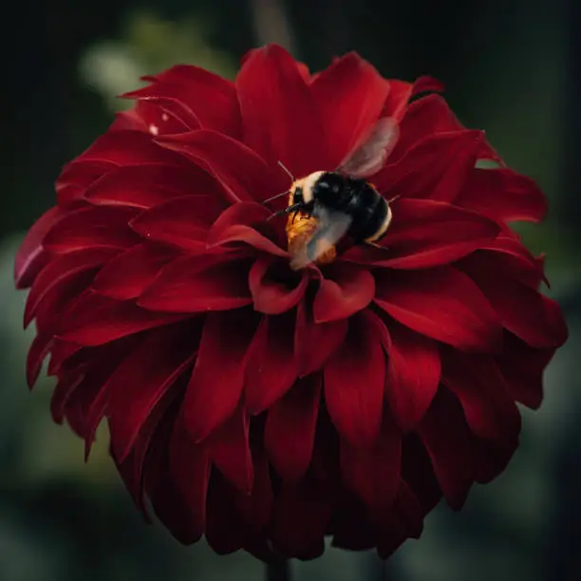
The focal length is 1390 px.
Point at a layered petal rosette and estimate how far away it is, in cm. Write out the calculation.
Pixel: (277, 338)
Edges: (42, 216), (539, 402)
Apparent size = sqrt((539 - 42)**2 + (402 - 216)**2) = 531 px
Real size ~ 9.7 cm
Distance from the camera = focal length * real size / apparent size = 1390 * 9.7 / 531 = 25.4 cm
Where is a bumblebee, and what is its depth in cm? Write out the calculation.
Pixel: (344, 197)
Edges: (292, 266), (397, 125)
Apparent size = sqrt((397 - 292)**2 + (266 - 125)**2) = 176 px
Real size ~ 3.2 cm
Distance from the camera = focal length * real size / apparent size = 1390 * 3.2 / 176 = 25.3 cm
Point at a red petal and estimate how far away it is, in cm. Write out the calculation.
Pixel: (427, 235)
Edges: (344, 256), (496, 224)
Apparent size = sqrt((496 - 344)**2 + (256 - 224)**2) = 155 px
Real size ~ 2.8 cm
Distance from the camera = focal length * real size / apparent size = 1390 * 2.8 / 155 = 25.1 cm
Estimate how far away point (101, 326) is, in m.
0.25
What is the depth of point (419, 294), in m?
0.25
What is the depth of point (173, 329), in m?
0.25
